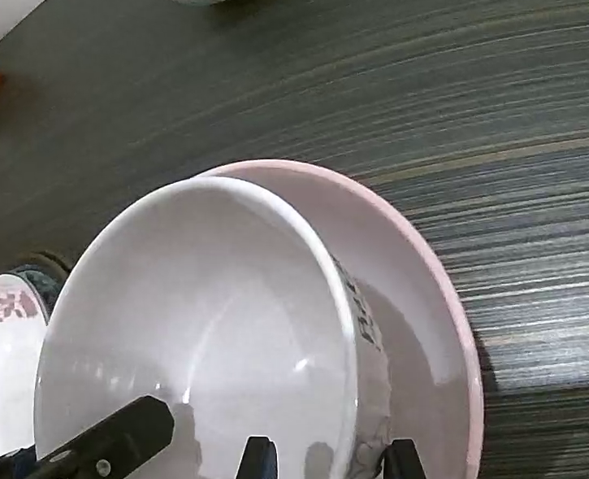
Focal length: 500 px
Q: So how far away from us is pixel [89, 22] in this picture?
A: 42.2 cm
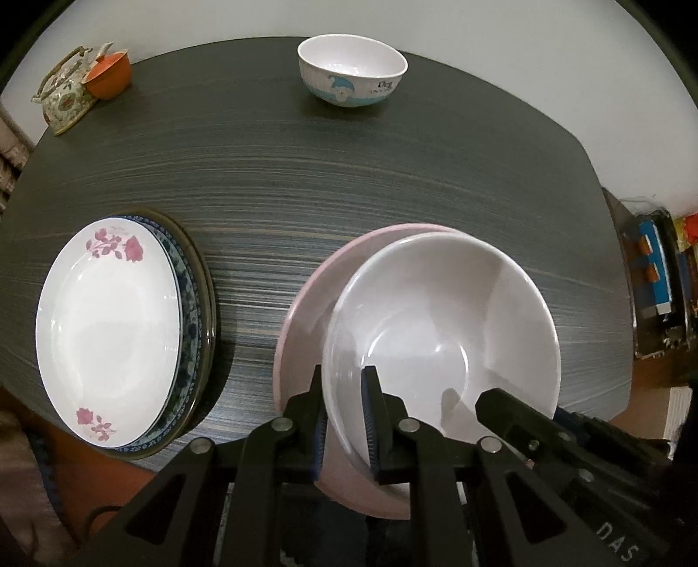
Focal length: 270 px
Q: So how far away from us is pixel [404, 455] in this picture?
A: 6.8 cm
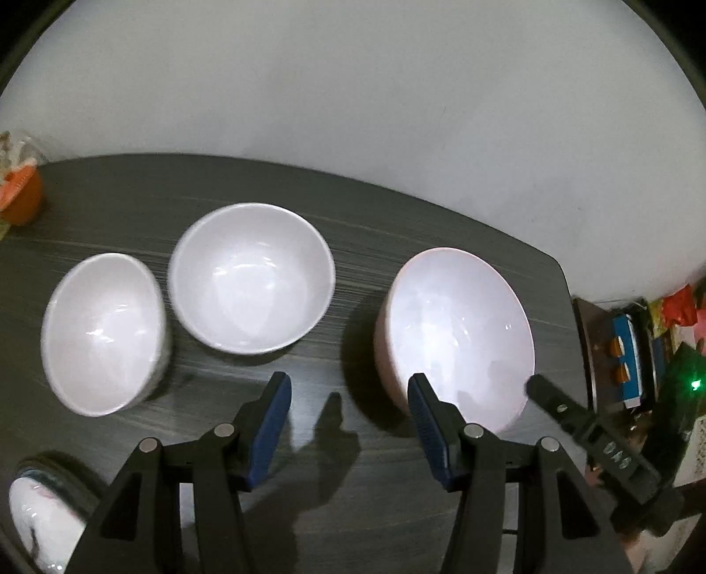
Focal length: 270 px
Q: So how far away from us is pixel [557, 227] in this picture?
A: 38.4 cm
